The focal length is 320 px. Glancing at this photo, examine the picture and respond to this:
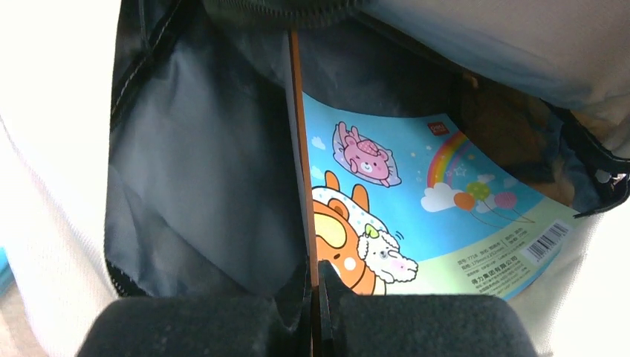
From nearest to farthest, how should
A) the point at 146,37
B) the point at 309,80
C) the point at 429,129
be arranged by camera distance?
the point at 146,37
the point at 309,80
the point at 429,129

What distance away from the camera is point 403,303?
0.112 feet

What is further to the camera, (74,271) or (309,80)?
(309,80)

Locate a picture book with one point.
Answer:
[416, 216]

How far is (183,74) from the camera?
17.9 centimetres

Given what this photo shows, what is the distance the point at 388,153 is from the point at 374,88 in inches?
1.90

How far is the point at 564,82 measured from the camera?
15.1 centimetres

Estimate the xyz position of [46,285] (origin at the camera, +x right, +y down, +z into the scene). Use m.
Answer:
(-0.092, 0.034, 0.107)

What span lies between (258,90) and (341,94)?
5.3 cm

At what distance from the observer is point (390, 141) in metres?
0.21

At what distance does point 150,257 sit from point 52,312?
46 mm

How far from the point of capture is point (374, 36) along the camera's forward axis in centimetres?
21.3

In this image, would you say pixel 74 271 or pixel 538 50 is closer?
pixel 74 271

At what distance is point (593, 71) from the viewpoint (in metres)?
0.14

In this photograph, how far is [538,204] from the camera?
0.687ft

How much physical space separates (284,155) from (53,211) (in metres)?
0.11

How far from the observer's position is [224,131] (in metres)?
0.18

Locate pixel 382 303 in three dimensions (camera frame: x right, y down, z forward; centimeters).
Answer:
(0.7, 1.3, 3.4)
